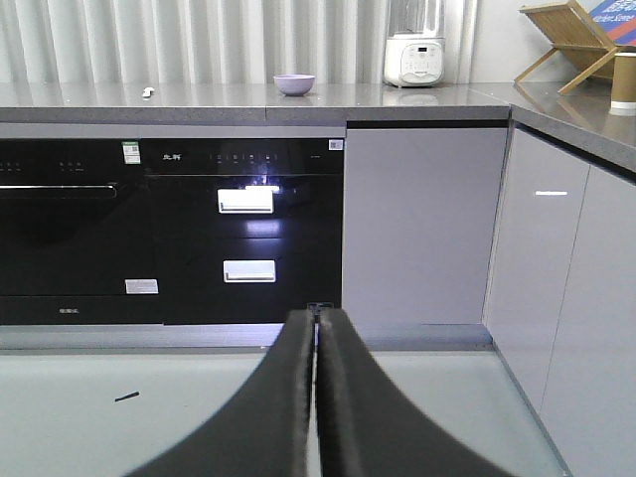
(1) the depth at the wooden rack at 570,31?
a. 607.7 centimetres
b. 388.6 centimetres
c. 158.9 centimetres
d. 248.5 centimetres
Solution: c.
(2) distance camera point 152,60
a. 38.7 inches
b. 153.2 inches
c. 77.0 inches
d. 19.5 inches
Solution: c.
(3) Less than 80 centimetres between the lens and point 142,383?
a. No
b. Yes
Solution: a.
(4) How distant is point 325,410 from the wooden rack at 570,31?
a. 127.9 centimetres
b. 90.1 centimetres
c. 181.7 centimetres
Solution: c.
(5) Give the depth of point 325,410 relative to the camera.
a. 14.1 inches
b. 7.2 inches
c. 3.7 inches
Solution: c.
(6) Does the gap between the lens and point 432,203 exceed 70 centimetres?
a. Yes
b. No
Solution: a.
